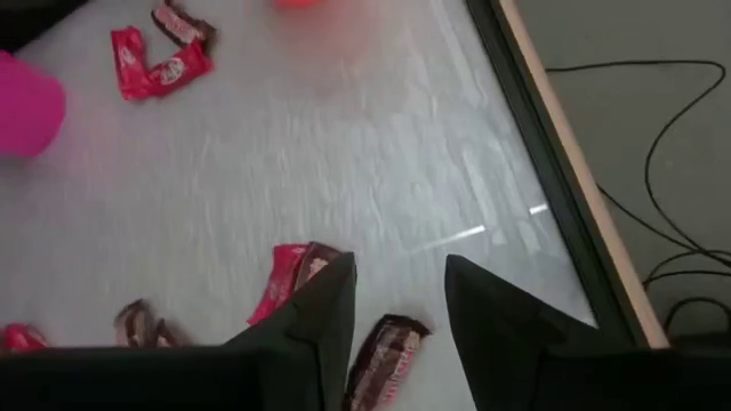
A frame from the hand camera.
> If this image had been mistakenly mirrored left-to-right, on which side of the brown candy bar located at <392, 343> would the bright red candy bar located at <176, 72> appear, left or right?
Right.
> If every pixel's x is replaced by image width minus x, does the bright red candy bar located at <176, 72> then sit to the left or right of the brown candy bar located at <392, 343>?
Right.
